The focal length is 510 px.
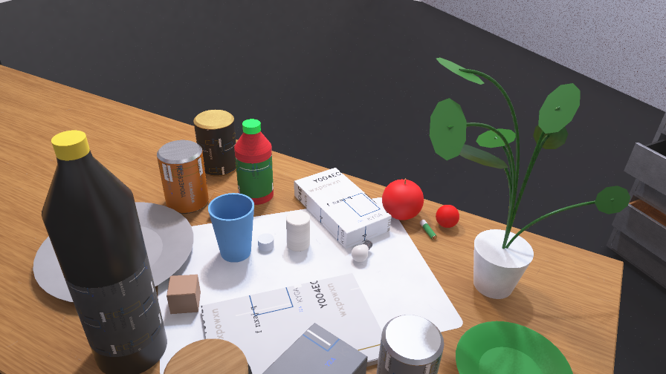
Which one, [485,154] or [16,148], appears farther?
[16,148]

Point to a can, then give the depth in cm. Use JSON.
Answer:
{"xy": [216, 141], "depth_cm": 94.6}

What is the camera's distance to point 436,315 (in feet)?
2.383

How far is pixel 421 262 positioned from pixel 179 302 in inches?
14.55

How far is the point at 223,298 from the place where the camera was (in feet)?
2.424

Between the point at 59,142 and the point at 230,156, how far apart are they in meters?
0.503

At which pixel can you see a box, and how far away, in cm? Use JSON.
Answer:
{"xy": [342, 207], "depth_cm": 87.0}

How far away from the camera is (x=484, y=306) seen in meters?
0.742

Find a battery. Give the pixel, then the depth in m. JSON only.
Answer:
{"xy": [428, 229], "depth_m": 0.866}

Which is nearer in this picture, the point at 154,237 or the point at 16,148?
the point at 154,237

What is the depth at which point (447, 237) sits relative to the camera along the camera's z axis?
2.845 ft

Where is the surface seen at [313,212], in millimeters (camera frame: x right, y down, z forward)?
(-34, 45, 900)

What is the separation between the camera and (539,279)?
791 millimetres

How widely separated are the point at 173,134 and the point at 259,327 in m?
0.586

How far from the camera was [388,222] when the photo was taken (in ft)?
2.826

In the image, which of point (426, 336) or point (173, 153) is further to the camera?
point (173, 153)

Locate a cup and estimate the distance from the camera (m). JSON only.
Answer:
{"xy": [233, 229], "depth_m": 0.753}

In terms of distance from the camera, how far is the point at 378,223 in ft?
2.781

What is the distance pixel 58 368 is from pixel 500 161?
1.956ft

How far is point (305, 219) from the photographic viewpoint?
80.5 centimetres

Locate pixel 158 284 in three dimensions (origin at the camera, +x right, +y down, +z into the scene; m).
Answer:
(-0.249, 0.140, 0.736)
